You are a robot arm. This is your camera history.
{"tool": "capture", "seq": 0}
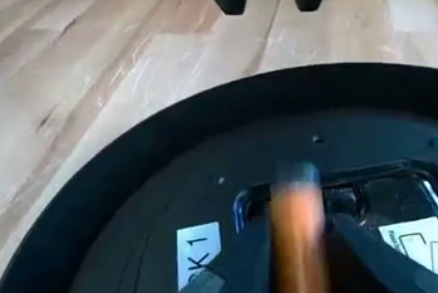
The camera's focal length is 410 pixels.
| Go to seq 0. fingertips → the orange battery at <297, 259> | 14 millimeters |
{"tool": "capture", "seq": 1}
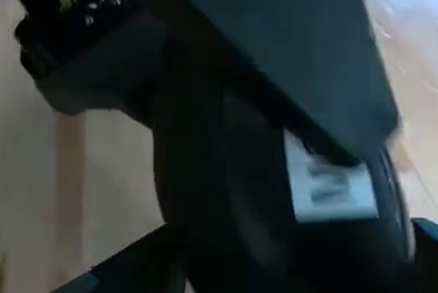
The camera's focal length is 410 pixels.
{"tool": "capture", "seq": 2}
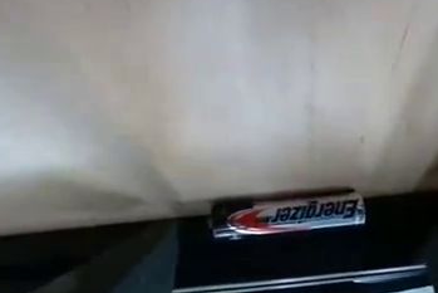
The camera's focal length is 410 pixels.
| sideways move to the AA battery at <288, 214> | left 6 millimeters |
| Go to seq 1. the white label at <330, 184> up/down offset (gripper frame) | up 30 millimeters |
